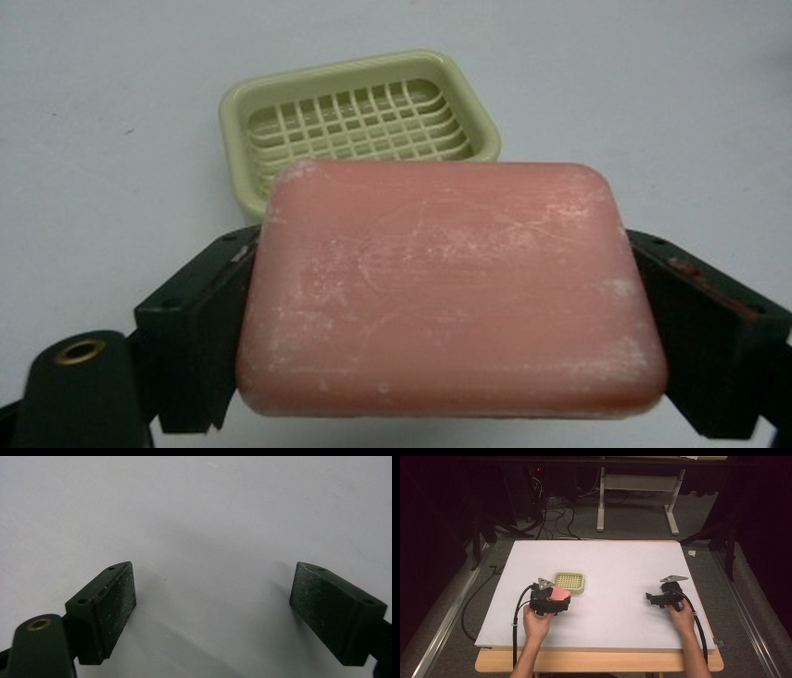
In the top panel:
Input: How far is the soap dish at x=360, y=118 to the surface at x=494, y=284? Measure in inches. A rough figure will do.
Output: Approximately 6 inches.
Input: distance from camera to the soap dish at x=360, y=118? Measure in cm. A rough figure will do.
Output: Approximately 21 centimeters.
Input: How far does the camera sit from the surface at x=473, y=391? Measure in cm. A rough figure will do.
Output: Approximately 6 centimeters.
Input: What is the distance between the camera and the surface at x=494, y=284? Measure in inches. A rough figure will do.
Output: Approximately 3 inches.
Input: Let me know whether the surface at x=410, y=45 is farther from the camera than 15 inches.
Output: Nope.
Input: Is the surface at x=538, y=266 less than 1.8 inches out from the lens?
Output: Nope.
